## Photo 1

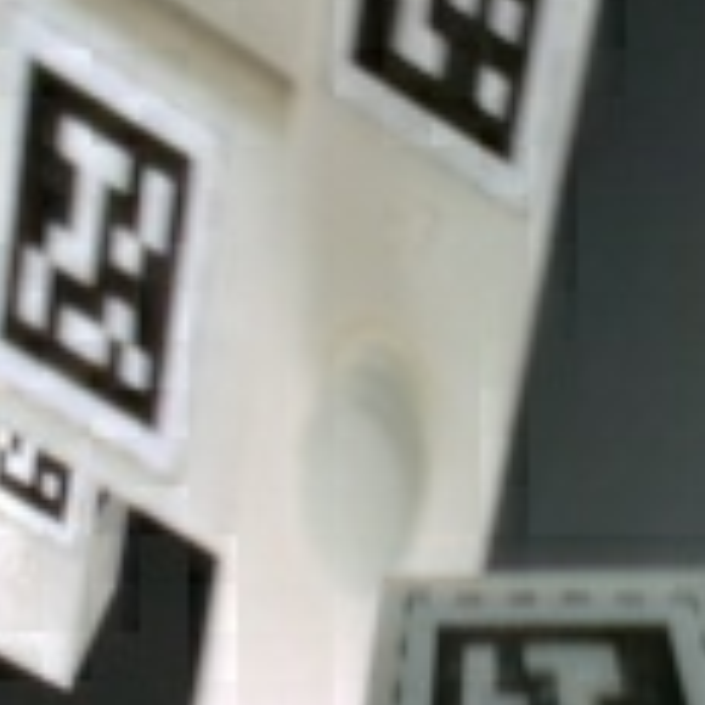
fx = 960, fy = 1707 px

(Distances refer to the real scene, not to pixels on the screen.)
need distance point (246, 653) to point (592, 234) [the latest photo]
roughly 0.114 m
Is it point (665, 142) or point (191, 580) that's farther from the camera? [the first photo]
The more distant is point (191, 580).
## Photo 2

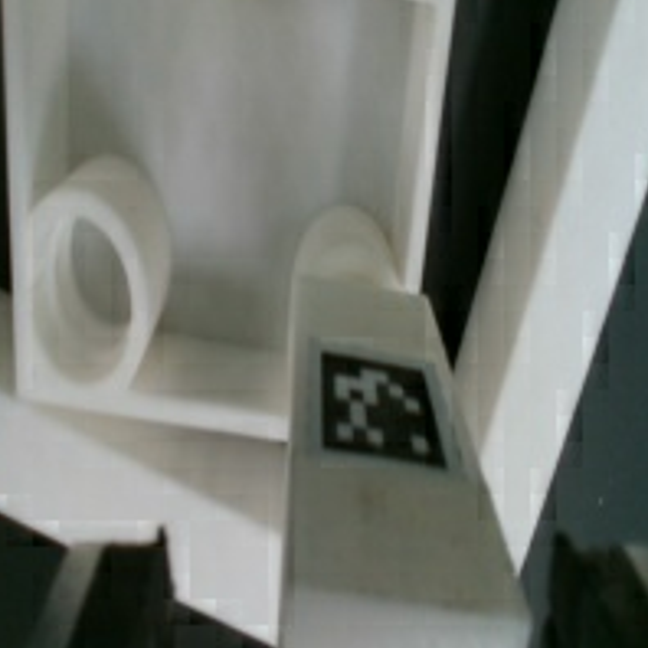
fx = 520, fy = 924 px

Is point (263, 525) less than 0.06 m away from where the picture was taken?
no
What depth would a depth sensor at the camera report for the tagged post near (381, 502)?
0.075 m from the camera.
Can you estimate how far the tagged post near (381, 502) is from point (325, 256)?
It comes to 0.064 m.
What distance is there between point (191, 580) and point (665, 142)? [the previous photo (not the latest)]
Approximately 0.123 m.
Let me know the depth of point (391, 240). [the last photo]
About 0.154 m from the camera.
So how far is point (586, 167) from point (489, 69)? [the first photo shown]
Around 0.104 m, point to point.
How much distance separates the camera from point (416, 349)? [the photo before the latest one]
Point (416, 349) sits about 0.113 m away.
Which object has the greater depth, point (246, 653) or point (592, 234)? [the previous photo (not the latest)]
I'd go with point (592, 234).
